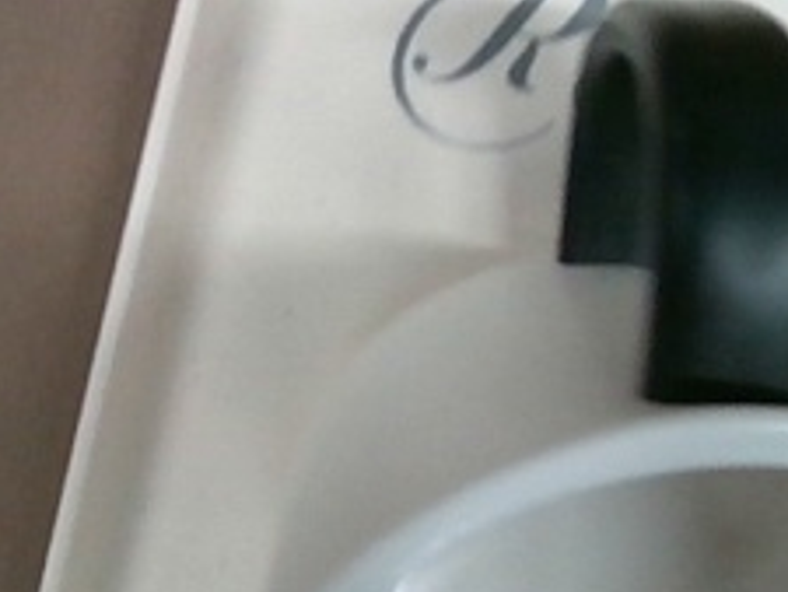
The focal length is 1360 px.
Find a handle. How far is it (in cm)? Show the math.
Position in the image: (695, 148)
Edge pixels: (690, 402), (701, 2)
Apparent size = sqrt((701 - 690)^2 + (402 - 2)^2) = 400 px
Real size: about 3.9 cm
Depth = focal length * real size / apparent size = 1360 * 3.9 / 400 = 13.3 cm
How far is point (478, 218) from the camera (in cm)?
18.9
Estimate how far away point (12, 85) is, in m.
0.192
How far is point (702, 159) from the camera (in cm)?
12.0
